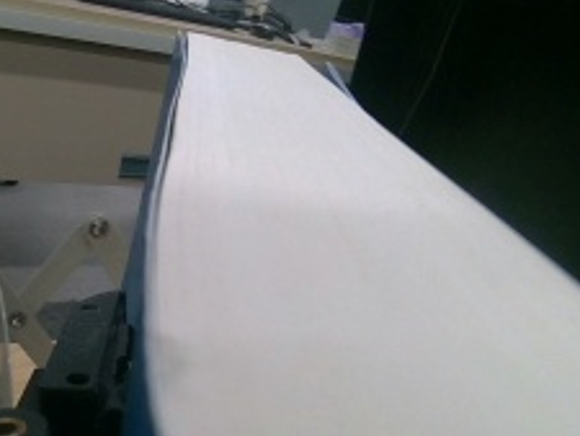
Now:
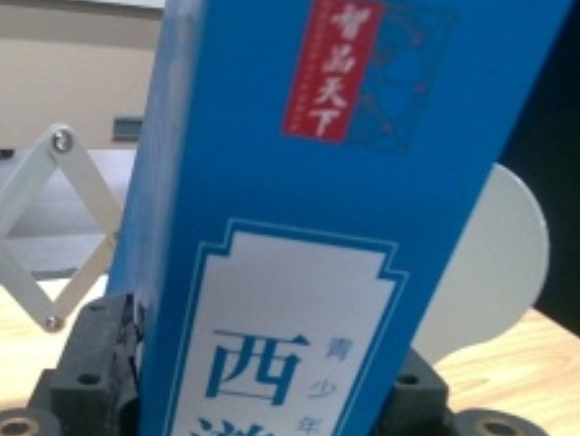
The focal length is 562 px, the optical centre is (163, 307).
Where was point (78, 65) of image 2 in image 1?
[89, 103]
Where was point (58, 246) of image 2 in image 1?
hidden
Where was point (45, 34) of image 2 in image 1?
[58, 72]
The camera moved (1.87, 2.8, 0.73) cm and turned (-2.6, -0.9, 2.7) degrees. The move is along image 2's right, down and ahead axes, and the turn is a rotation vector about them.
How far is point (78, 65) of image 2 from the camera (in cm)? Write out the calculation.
Same point in image 1: (89, 103)
Lens distortion: small
Corrected for the turn = (89, 103) rotated by (2.6, 0.9, -2.7) degrees = (86, 78)
Shift in y = 78 − 65 = 13 px
Pixels from centre = 78 − 307 = -229 px
Depth = (focal length × move down − pixels from centre × move ahead) ÷ shift = (562 × 2.8 − (-229) × 0.73) ÷ 13 = (1573.6 − (-167.17)) ÷ 13 = 1740.77 ÷ 13 = 133.9 cm
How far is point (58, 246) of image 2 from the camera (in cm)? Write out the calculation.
Same point in image 1: hidden, so can't triangulate
Estimated depth ≈ 168.1 cm
